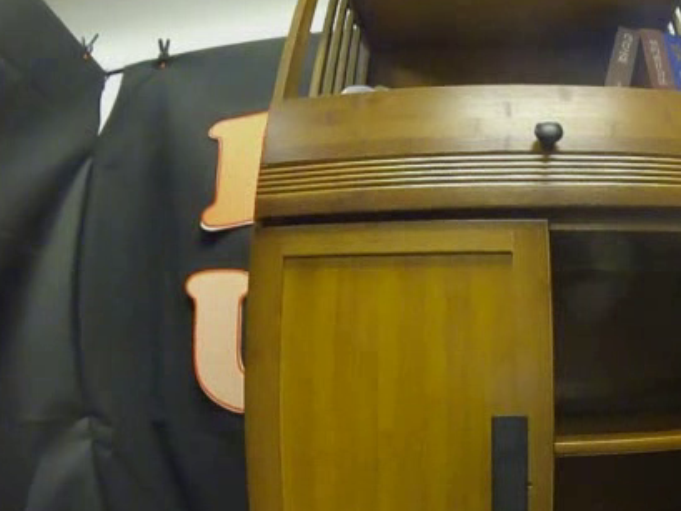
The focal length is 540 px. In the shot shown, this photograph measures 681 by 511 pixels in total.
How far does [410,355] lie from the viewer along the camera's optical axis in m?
0.469

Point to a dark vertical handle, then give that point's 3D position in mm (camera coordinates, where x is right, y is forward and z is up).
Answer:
(510,490), at (132, 375, -216)

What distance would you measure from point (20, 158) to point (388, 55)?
0.832 m

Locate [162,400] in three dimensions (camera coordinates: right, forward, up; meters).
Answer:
(-0.413, 1.111, -0.349)

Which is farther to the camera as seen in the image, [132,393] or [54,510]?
[132,393]

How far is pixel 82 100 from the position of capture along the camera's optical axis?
1.253 metres

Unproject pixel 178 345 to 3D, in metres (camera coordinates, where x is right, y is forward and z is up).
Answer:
(-0.358, 1.112, -0.209)

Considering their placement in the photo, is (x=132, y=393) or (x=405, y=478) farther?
(x=132, y=393)

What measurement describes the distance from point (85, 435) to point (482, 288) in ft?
3.167

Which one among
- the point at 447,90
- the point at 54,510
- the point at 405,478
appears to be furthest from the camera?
the point at 54,510

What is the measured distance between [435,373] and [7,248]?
3.120 ft

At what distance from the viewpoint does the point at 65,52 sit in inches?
45.86

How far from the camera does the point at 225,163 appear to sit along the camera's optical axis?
1.157 metres

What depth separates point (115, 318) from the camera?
3.754 feet

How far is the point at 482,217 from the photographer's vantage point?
49.0 centimetres

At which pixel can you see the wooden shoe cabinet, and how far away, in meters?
(533, 162), 0.483 meters

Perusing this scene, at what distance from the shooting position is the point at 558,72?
2.963 feet

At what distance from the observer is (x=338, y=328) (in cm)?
49.2

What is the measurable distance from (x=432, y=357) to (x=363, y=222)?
163 millimetres
